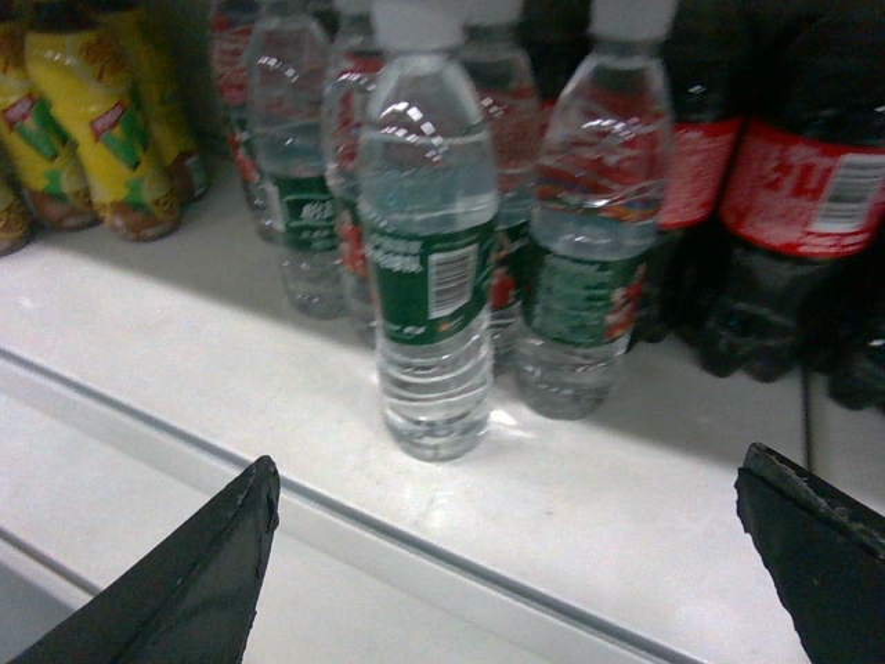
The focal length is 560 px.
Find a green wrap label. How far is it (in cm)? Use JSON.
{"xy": [432, 277], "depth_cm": 22.6}
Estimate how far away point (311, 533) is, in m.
0.309
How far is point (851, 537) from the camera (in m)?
0.074
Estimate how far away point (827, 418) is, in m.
0.336
